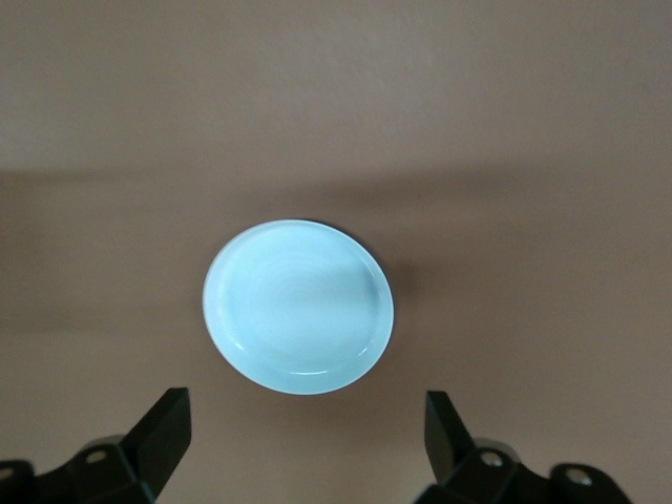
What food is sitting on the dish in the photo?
There is no food on the dish; it is empty.
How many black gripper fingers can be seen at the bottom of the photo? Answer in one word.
Two
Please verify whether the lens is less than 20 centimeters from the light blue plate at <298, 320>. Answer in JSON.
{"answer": false}
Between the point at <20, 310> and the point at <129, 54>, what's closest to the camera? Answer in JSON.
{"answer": "point at <129, 54>"}
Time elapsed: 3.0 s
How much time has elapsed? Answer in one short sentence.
The time elapsed is 3.0 s.
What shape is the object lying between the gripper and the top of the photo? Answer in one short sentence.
It is round.
